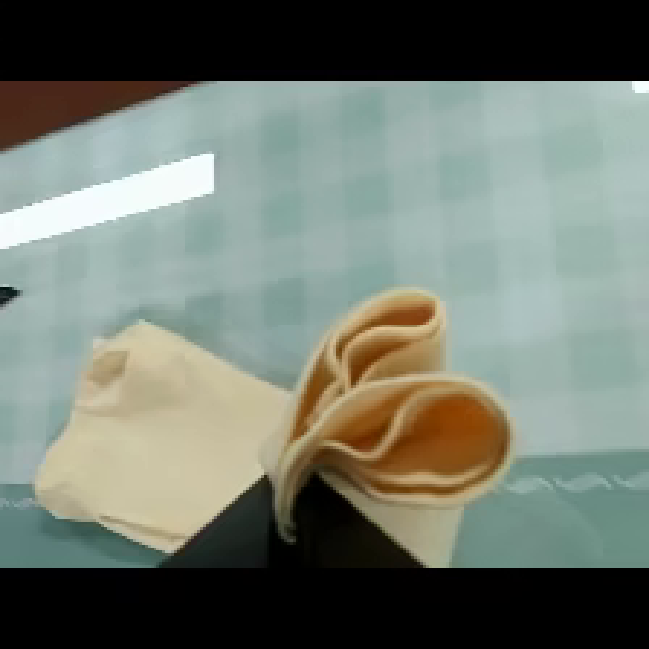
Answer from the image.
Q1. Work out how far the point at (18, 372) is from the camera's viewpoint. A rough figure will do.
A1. 26 in

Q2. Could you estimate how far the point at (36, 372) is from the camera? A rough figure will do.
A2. 26 in

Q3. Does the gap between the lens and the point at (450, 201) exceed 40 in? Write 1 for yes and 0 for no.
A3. 0

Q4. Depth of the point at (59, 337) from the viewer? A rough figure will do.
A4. 25 in

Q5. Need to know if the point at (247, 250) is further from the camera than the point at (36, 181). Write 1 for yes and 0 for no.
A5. 0

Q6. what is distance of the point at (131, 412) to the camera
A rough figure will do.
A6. 22 in

